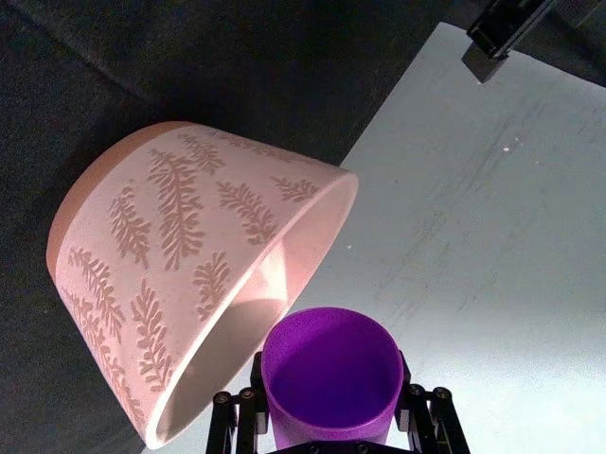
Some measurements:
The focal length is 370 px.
Question: How far from the camera would you say pixel (x=24, y=439) is? A rough figure will do.
Answer: 22 cm

Question: Depth of the cup at (x=330, y=370) from the viewer? A rough figure will do.
Answer: 16 cm

Question: Straight-line distance, the cup at (x=330, y=370) to pixel (x=24, y=439)? A rough figure will do.
Answer: 20 cm

Question: depth from camera for pixel (x=336, y=60)
A rough figure will do.
Answer: 27 cm

Question: How long would a straight line from pixel (x=336, y=60) to pixel (x=459, y=387) be? A rough figure will do.
Answer: 64 cm

